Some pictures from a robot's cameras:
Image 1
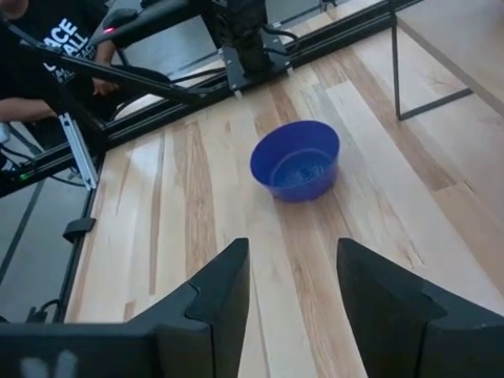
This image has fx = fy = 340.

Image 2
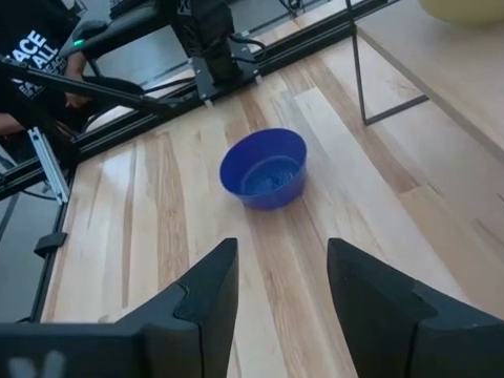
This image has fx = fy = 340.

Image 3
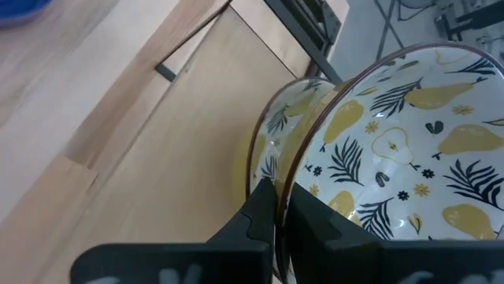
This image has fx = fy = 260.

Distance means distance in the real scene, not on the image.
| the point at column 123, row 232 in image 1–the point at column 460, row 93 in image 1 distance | 20.7 in |
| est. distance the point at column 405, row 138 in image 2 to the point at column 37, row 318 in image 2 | 21.8 in |
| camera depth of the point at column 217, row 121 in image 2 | 24.5 in |
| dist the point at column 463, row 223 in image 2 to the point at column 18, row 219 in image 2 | 102.0 in |
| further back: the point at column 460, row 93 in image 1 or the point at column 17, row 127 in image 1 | the point at column 17, row 127 in image 1 |
